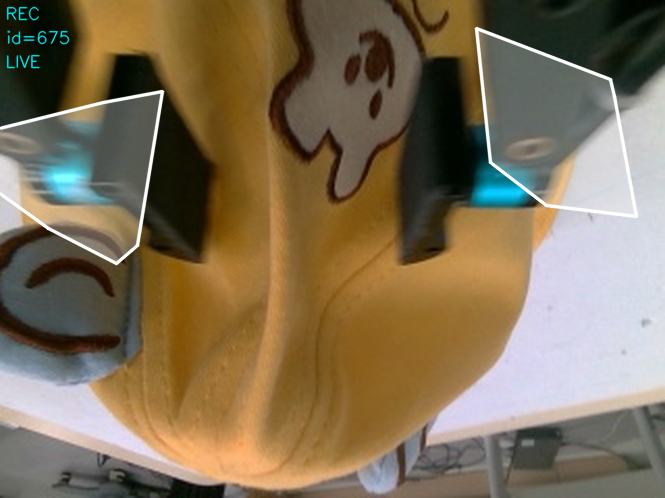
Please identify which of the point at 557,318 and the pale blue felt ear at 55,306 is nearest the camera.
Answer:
The pale blue felt ear at 55,306
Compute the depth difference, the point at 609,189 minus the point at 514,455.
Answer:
-1.95 m
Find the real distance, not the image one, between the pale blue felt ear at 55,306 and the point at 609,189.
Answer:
0.20 m
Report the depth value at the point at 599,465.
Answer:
2.17 m
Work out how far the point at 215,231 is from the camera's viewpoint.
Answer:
0.11 m
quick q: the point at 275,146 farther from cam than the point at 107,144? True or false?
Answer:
True
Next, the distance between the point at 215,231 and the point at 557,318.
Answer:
0.23 m
